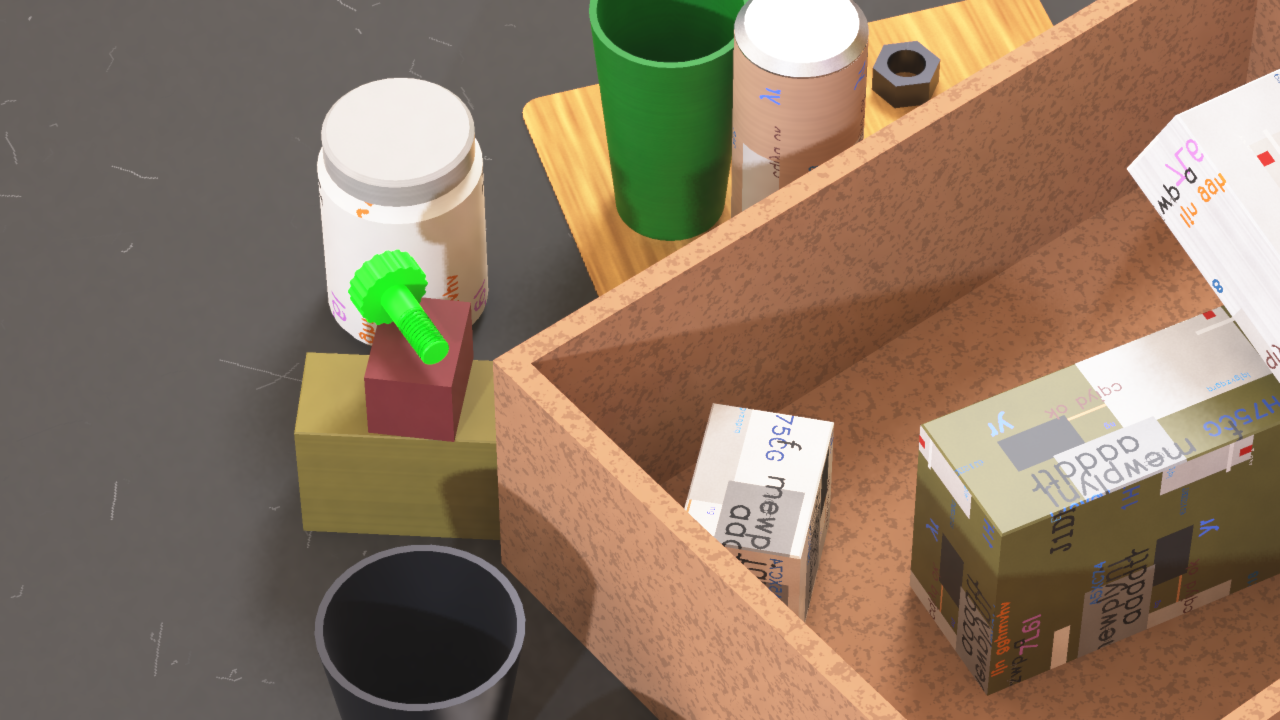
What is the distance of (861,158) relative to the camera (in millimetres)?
1705

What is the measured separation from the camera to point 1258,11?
1.83 metres

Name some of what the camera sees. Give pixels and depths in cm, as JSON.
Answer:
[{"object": "box", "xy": [1099, 499], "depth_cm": 161.9}]

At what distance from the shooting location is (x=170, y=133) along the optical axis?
1885 mm

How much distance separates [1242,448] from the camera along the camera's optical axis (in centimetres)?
164.1

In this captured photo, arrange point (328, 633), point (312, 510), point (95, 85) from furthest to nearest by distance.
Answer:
point (95, 85), point (312, 510), point (328, 633)

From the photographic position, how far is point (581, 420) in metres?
1.62

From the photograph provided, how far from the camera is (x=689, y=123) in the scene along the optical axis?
1780 millimetres

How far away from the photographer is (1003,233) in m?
1.80

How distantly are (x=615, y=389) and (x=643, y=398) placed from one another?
0.02 metres

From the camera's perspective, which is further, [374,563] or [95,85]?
[95,85]

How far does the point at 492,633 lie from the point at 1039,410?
220 mm

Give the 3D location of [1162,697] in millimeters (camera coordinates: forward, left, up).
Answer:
(1678, -199, -128)

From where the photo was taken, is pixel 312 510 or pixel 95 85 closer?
pixel 312 510

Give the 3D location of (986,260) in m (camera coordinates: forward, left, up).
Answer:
(1.810, -0.142, 0.041)

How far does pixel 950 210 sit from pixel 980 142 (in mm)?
33

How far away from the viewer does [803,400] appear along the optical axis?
1.78 m

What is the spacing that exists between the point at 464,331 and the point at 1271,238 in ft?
1.01
